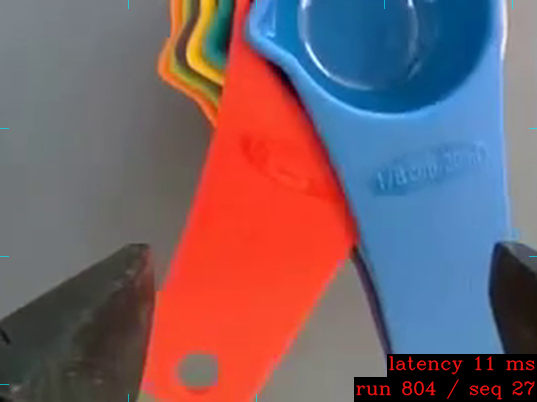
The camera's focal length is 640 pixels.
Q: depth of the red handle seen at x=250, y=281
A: 0.146 m
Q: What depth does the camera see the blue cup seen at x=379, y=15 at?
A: 0.152 m
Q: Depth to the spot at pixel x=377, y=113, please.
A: 0.138 m
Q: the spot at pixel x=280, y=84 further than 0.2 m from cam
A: No
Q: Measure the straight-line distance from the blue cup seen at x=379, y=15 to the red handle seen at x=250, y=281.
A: 0.070 m
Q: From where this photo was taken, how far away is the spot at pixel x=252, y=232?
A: 0.144 m
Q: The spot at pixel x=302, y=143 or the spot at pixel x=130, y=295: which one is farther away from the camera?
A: The spot at pixel x=302, y=143
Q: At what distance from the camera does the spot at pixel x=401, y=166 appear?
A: 0.141 m
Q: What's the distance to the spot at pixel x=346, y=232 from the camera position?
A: 0.146 m
